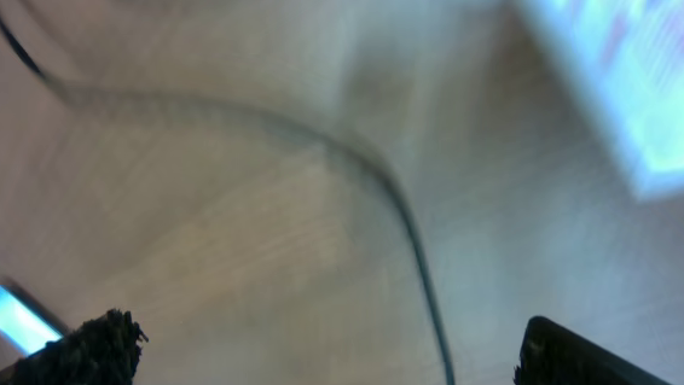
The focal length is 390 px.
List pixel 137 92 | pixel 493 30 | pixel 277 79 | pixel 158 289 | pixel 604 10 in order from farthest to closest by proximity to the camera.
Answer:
pixel 158 289 > pixel 137 92 > pixel 277 79 > pixel 493 30 > pixel 604 10

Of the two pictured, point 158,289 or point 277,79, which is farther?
point 158,289

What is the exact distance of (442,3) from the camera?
165mm

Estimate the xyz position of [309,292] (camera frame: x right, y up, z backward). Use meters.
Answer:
(-0.021, -0.066, -0.258)

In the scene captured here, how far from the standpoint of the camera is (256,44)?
19.4 cm

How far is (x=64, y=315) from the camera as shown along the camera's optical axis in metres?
0.35

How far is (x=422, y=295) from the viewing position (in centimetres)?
23.4

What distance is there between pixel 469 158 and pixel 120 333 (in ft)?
0.53

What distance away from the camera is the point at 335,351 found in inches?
10.86

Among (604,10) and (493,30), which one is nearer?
(604,10)

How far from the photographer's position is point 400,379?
270 millimetres

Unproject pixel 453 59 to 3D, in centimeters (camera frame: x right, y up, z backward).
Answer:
(4.9, 5.9, -17.3)

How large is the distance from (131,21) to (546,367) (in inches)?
9.36

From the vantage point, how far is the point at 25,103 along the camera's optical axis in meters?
0.25

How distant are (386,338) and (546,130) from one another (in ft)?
0.53

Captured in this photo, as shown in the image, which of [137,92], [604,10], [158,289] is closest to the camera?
[604,10]

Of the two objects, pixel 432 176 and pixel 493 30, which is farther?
pixel 432 176

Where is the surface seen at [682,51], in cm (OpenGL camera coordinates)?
(11.2, 4.7, -13.1)

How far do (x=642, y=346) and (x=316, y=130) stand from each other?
20.8 cm

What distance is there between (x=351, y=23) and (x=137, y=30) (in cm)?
11.9

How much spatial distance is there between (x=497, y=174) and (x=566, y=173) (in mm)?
30

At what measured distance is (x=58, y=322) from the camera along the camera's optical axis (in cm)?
36.2

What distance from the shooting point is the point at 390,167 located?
204 mm
